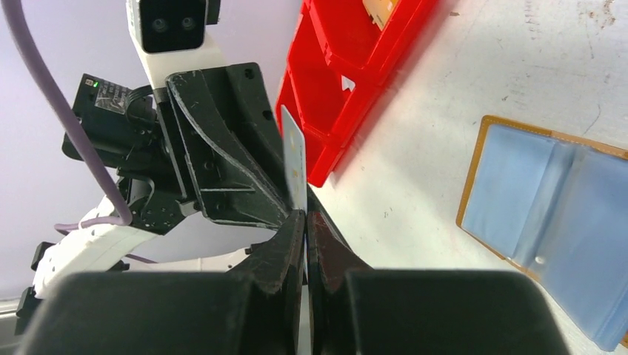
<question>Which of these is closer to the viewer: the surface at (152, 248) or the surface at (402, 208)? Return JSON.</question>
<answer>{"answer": "surface at (402, 208)"}</answer>
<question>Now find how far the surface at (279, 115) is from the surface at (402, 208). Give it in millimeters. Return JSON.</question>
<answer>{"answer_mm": 315}</answer>
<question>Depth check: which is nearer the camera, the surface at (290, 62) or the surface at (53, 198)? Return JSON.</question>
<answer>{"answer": "surface at (290, 62)"}</answer>
